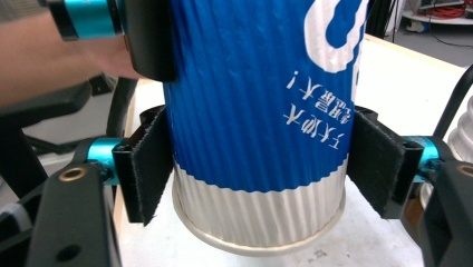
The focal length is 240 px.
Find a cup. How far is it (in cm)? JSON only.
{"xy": [251, 111], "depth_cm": 6.9}
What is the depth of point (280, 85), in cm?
6.6
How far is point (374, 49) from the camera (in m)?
0.495
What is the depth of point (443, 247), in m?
0.065
